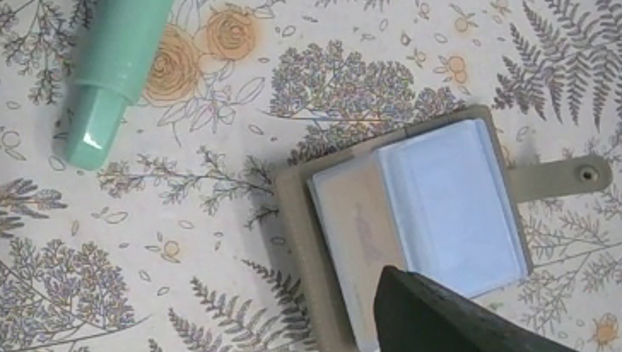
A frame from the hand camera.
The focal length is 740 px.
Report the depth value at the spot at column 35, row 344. It's 12.8 in away.
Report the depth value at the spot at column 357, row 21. It's 16.6 in away.
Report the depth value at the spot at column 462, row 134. It's 17.0 in away.
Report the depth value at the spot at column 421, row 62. It's 17.3 in away.
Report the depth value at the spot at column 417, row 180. It's 16.5 in away.
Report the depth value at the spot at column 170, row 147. It's 14.3 in away.
